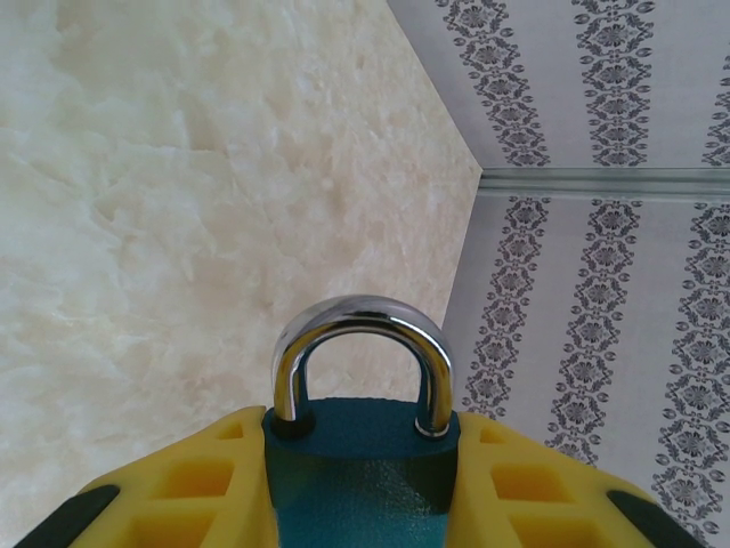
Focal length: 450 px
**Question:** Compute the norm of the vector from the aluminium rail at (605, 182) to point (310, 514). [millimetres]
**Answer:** 766mm

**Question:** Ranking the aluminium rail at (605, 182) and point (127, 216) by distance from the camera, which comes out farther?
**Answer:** The aluminium rail at (605, 182)

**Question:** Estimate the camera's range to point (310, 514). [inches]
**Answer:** 3.1in

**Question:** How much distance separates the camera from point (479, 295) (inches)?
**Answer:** 30.3in

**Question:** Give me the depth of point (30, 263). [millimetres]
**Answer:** 237mm

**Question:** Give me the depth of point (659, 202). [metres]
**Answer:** 0.669m

